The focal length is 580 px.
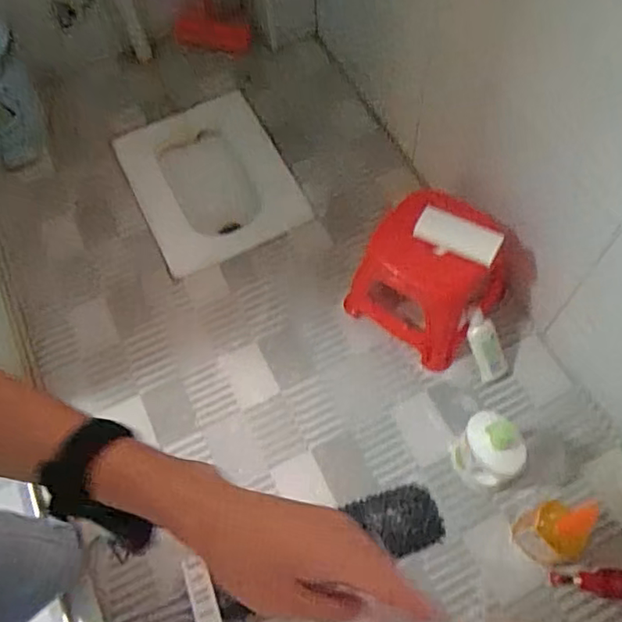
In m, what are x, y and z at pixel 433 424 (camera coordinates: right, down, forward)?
(0.269, 0.250, 1.285)

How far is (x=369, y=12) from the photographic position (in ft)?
4.262

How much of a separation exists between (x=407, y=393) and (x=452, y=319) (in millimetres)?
203

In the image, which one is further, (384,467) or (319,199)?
(319,199)

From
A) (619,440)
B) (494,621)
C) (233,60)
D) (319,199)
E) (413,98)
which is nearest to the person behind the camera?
(494,621)

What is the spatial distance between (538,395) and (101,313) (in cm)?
110.3

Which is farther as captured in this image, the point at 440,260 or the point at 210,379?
the point at 210,379

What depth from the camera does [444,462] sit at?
1.246m

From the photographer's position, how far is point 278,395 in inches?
54.25

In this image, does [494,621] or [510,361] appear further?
[510,361]

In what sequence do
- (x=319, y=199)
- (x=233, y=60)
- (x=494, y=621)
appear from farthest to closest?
(x=233, y=60) > (x=319, y=199) > (x=494, y=621)

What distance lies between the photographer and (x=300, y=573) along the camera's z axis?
32.0cm

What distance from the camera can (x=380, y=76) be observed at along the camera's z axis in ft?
4.812

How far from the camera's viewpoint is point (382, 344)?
139.5 centimetres

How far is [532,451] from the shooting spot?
128.1 cm

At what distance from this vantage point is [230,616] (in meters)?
1.124

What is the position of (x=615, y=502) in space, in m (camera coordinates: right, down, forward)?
(0.632, 0.397, 1.213)

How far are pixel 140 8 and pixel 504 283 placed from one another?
1.546 metres

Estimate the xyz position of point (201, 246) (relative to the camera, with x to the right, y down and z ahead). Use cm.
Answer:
(-29.9, -17.7, 160.3)

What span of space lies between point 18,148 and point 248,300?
835mm

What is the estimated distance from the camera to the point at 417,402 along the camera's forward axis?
1.321 meters

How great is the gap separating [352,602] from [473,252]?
3.119 feet

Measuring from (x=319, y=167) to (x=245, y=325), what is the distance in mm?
525
